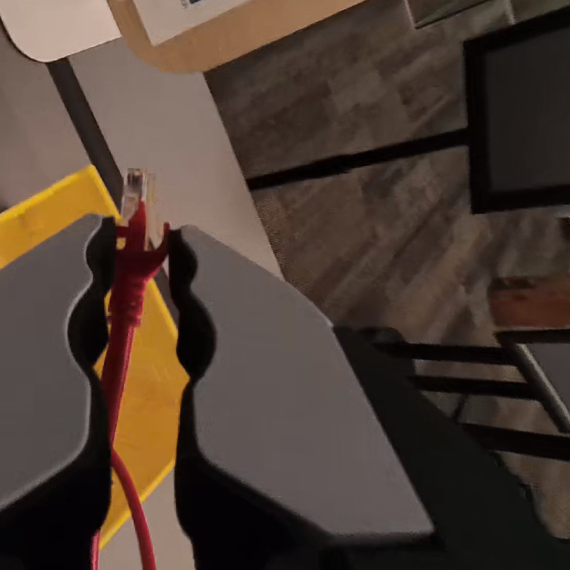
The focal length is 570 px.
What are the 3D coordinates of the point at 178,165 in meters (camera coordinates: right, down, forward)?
(-0.112, -0.121, 0.553)

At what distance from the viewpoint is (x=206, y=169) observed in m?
0.583

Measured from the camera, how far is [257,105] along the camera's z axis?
1779 millimetres

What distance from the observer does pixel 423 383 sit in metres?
2.016

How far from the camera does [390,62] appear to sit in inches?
98.53

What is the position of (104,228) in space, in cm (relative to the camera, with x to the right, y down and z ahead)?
(-4.0, -1.3, 11.7)

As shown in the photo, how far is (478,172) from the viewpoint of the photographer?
0.870 metres

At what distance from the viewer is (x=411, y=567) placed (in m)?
0.067

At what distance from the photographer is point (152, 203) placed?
137 millimetres

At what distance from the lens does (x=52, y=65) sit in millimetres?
440

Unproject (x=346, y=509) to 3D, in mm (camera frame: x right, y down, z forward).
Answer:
(6, 26, 71)

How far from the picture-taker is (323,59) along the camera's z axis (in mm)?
2097
